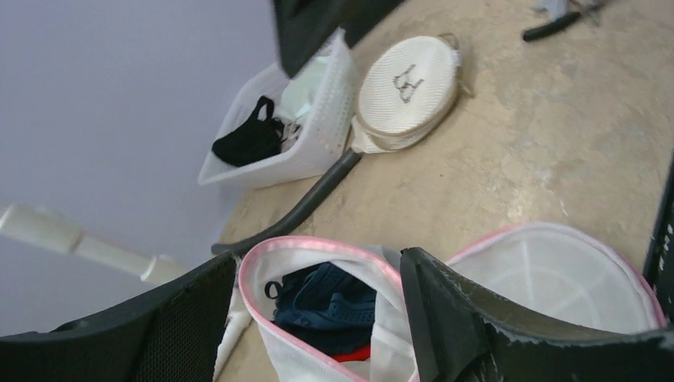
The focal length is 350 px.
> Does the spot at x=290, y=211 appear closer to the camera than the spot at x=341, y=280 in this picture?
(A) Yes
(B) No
(B)
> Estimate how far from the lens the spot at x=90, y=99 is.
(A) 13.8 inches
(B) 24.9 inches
(B)
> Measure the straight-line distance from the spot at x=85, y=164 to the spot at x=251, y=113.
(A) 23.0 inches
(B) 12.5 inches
(B)
